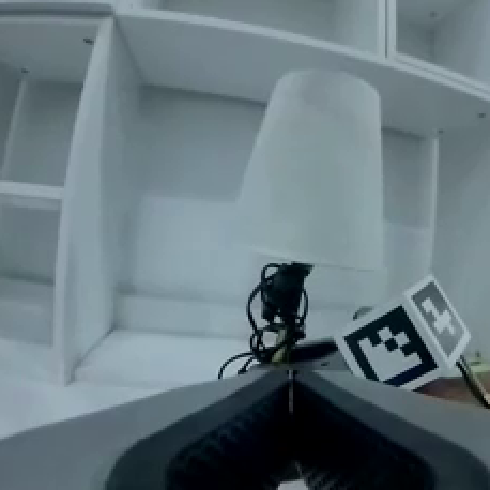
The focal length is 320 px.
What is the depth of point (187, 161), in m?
0.623
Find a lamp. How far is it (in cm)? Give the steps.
Pixel: (317, 172)
Edges: (236, 216), (381, 216)
Size in pixels = 381 - 236 = 145 px
Physical size ≈ 12.7 cm
Distance from the camera = focal length · physical size / size in pixels = 320 · 12.7 / 145 = 28.0 cm
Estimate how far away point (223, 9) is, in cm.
64.4
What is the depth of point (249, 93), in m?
0.612
